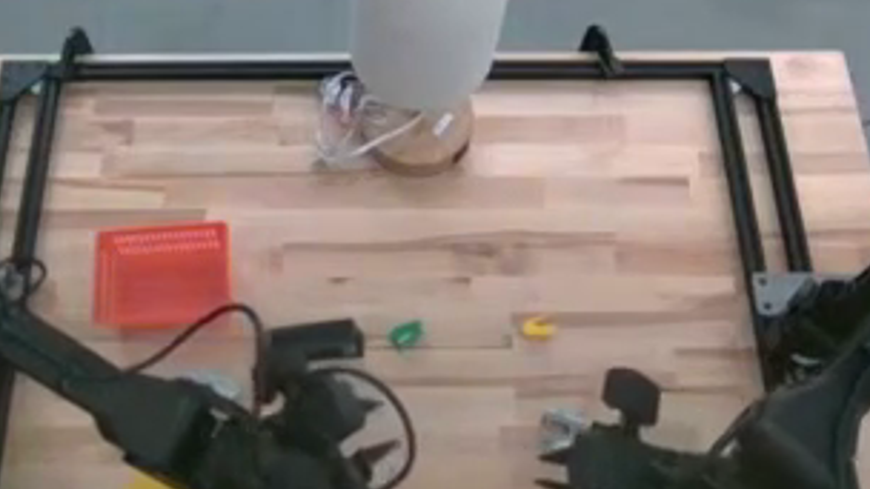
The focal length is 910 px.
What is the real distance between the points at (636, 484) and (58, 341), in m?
0.466
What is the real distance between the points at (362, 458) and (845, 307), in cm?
47.9
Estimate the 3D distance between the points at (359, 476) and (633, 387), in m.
0.251
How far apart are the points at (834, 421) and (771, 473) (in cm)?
5.7
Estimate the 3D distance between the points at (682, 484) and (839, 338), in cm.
27.5
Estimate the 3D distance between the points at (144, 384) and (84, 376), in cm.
4.6
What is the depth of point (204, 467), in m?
0.708
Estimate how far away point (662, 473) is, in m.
0.734
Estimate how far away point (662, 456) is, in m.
0.740
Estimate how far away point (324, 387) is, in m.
0.768
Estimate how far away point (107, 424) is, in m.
0.691
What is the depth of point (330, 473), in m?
0.802
